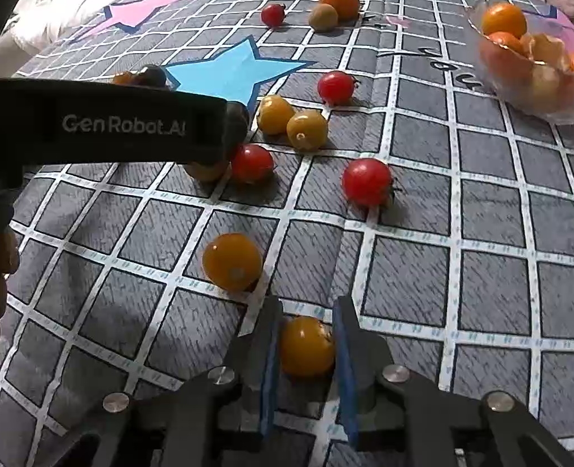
Measured from the camera, the farther of the point at (502, 358) and the point at (555, 229) is the point at (555, 229).
Measured from the camera, the farther of the point at (299, 219) and the point at (222, 434) is the point at (299, 219).
Measured from the camera, the farther of the point at (227, 74) and the point at (150, 136) is the point at (227, 74).
From the lens, the point at (500, 310) is about 12.0 cm away.
The estimated distance from the point at (502, 358) to the point at (500, 310) is 2.1 cm.
